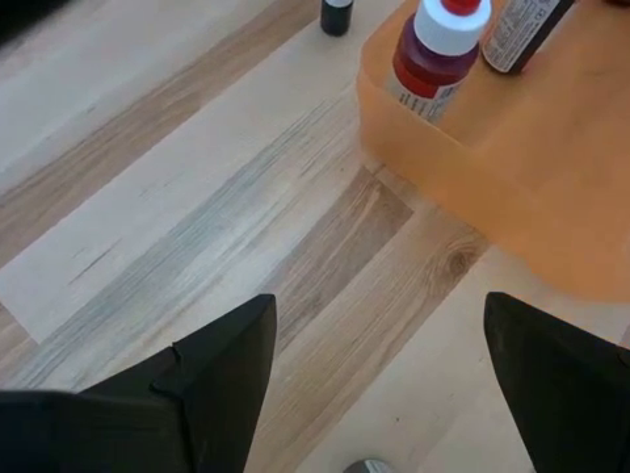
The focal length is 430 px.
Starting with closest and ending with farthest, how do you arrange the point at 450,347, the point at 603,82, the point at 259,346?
1. the point at 259,346
2. the point at 450,347
3. the point at 603,82

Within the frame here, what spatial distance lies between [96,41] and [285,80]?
0.376 ft

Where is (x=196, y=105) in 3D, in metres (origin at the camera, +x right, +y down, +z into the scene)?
(-0.069, -0.076, 0.254)

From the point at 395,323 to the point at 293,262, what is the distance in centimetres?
6.4

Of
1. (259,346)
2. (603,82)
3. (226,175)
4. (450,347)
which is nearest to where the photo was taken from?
(259,346)

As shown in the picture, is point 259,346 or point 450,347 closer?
point 259,346

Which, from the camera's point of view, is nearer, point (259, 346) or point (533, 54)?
point (259, 346)

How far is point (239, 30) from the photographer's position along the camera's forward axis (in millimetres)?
270

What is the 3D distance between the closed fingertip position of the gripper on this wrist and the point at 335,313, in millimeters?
118

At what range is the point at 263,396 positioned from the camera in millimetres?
96

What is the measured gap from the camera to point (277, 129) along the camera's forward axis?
25.2 cm

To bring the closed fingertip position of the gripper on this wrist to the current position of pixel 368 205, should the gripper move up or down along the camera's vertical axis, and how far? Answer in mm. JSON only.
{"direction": "up", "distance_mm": 38}

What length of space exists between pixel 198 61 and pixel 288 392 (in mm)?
198

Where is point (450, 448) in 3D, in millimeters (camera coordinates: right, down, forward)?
(69, 107, 208)

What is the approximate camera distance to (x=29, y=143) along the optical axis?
244 mm

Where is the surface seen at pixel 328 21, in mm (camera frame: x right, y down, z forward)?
(9, -131, 261)

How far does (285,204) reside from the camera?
0.24m

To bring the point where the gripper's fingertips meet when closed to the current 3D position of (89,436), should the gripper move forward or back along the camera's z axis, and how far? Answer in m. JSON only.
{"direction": "back", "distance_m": 0.066}

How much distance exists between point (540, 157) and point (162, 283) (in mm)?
232

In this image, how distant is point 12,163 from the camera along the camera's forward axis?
24.1 centimetres

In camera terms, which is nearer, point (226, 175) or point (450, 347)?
point (450, 347)

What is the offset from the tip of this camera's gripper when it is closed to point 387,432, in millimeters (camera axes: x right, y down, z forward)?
(19, 78, 101)

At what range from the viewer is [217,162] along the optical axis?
0.805 ft

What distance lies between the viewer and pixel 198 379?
65 millimetres

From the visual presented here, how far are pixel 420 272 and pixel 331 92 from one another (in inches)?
4.78

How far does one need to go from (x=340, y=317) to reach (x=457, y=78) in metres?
0.13

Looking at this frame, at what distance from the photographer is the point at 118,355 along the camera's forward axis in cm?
21.5
